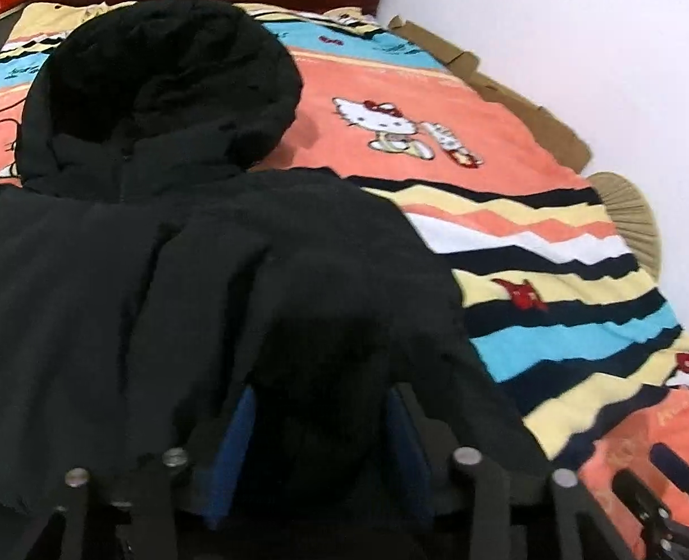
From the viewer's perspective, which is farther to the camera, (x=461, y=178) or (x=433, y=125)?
(x=433, y=125)

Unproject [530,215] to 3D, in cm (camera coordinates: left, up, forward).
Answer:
(-27.6, 9.9, 45.5)

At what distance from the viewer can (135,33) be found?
0.247 m

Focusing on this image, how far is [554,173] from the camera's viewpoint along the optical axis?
603mm

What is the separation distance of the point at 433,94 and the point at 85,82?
0.736 metres

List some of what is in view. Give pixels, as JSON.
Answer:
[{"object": "black hooded puffer jacket", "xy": [113, 282]}]

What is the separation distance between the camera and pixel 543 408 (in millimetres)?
227

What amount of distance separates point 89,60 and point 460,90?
2.822 ft

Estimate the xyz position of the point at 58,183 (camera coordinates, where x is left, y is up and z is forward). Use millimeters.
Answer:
(246, 90, 216)

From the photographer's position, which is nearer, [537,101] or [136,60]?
[136,60]

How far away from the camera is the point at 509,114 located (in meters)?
0.715

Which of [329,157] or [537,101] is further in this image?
[537,101]

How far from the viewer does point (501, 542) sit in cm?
4.4

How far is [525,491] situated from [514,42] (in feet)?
3.513

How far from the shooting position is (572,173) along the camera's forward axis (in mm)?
582

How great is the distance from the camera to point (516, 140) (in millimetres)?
663

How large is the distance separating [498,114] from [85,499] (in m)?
0.919

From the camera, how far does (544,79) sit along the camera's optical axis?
674 millimetres
